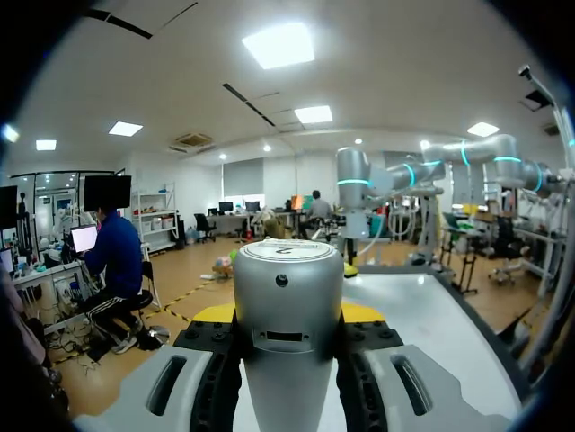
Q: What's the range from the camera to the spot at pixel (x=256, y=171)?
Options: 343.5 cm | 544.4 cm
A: 544.4 cm
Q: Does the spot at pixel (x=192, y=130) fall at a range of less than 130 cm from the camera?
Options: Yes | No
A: No
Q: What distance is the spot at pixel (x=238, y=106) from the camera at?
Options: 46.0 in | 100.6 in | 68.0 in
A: 100.6 in
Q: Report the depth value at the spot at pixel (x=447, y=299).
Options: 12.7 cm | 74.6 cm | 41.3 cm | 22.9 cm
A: 41.3 cm
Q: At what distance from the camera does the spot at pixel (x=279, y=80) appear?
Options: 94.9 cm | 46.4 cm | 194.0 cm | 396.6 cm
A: 194.0 cm
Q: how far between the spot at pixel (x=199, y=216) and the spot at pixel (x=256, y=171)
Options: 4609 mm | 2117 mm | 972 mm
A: 2117 mm
